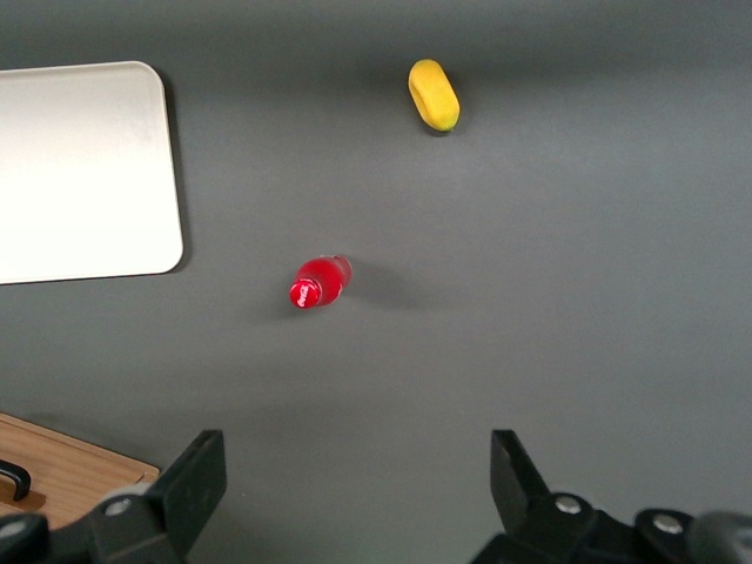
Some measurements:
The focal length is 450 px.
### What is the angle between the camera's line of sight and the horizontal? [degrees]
82

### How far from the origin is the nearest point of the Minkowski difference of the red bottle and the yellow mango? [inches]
7.4

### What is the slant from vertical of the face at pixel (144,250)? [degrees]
89

